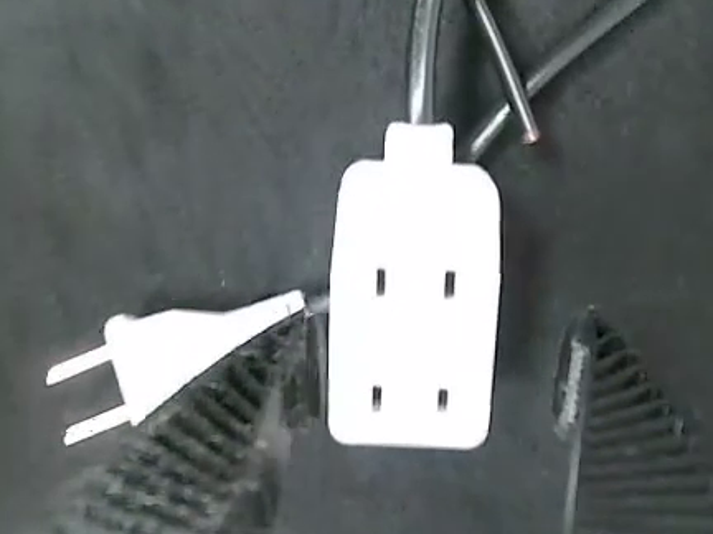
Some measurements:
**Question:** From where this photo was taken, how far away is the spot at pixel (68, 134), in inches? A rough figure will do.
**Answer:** about 6 inches

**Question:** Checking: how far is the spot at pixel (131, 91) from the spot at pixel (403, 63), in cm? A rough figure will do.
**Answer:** about 5 centimetres

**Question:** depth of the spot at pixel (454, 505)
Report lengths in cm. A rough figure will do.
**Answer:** about 16 centimetres

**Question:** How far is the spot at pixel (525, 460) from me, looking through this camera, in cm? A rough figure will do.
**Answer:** about 16 centimetres

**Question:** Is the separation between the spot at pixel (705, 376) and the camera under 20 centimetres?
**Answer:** yes

